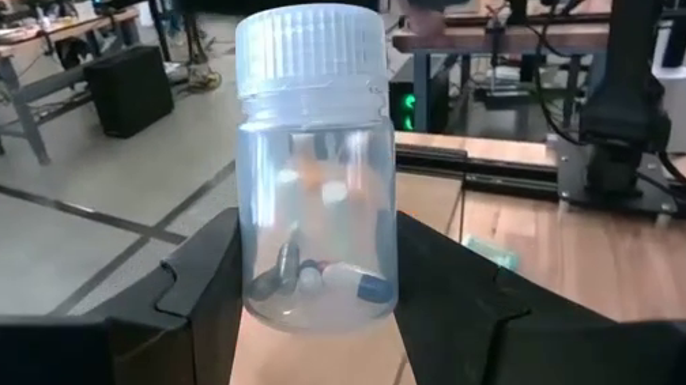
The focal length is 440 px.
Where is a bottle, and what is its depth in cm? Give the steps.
Location: (316, 129)
Endpoints: (310, 4), (320, 331)
Apparent span = sqrt((320 - 310)^2 + (331 - 4)^2) = 327 px
Actual span ≈ 6.4 cm
Depth = focal length * actual span / apparent span = 440 * 6.4 / 327 = 8.6 cm
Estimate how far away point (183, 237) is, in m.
2.140
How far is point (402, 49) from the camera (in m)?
1.713
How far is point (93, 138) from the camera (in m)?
3.521
